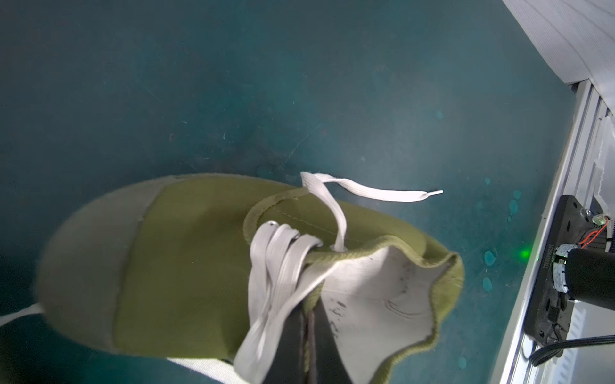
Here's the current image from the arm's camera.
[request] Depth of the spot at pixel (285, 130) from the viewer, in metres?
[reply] 0.187 metres
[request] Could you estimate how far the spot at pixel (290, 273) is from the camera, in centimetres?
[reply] 7.9 centimetres
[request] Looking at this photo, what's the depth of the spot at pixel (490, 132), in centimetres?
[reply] 27.9 centimetres
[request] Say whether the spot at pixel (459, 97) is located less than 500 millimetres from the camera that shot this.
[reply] yes
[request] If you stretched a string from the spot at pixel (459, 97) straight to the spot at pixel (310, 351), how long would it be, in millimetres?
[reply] 312 millimetres
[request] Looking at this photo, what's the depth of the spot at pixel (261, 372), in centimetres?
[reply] 7.2 centimetres
